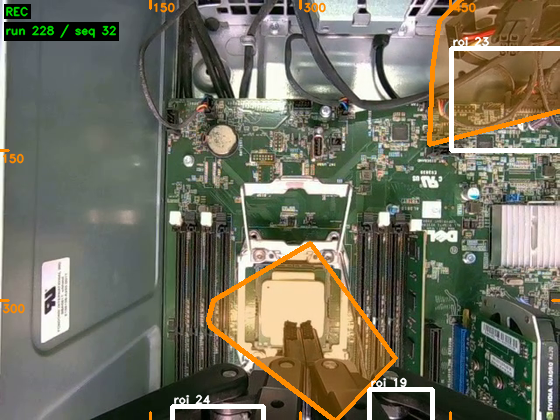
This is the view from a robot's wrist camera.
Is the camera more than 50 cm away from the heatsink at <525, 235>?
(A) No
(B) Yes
A
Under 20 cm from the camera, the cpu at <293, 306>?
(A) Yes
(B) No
B
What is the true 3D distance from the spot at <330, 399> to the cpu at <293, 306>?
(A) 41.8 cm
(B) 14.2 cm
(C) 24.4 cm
B
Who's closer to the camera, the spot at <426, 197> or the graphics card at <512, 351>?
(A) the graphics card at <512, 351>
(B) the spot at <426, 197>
A
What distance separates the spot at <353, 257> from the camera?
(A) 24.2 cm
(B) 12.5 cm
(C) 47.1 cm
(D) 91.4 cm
A
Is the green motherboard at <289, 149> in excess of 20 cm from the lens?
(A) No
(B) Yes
B
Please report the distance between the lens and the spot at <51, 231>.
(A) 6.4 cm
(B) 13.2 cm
B
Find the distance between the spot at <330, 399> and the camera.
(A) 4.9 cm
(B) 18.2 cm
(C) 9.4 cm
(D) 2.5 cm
C
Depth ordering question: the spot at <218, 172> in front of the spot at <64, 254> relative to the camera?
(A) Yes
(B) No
B
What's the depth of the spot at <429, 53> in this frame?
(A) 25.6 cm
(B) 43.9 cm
A
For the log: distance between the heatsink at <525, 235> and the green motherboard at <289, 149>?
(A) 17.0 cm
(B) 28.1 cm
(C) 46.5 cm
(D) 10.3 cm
A
